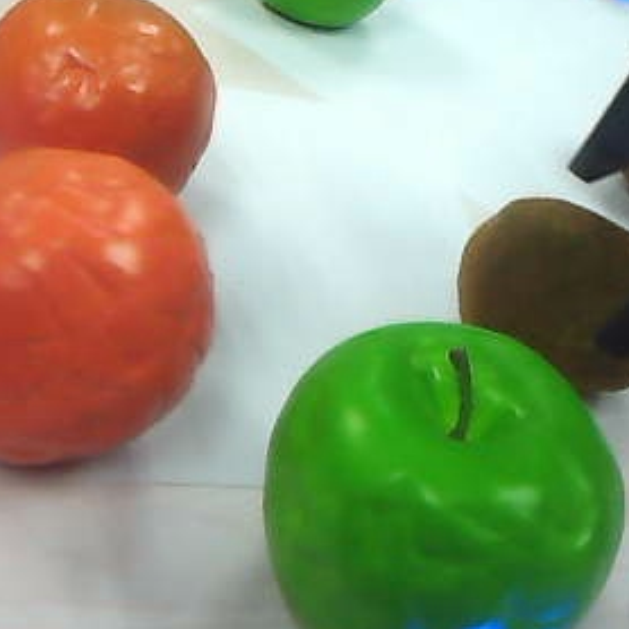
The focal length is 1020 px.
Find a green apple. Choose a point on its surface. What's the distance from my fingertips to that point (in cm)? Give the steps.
Where the fingertips would meet: pixel (235, 597), depth ≈ 9.5 cm
Green apple: pixel (444, 498), depth ≈ 20.4 cm
Ahead = object depth - fingertip depth = 20.4 - 9.5 = 10.9 cm
Right of the fingertips ≈ 3.1 cm
Down from the fingertips ≈ 2.4 cm
Total distance = √(ahead² + right² + down²) = √(10.9² + 3.1² + 2.4²) = 11.6 cm
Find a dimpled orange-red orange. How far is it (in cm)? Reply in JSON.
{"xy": [53, 279], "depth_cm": 22.7}
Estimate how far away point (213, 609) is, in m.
0.243
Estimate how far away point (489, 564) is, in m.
0.201
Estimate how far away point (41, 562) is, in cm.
24.1
